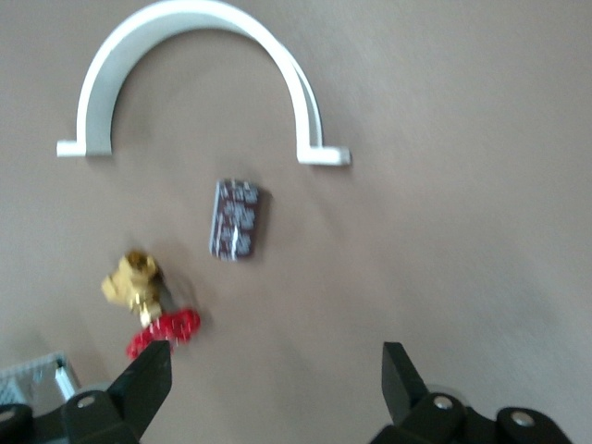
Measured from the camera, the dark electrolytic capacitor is 21.8 cm away.
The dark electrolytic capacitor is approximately 2.6 cm in width.
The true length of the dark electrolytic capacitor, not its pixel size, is 5.0 cm.
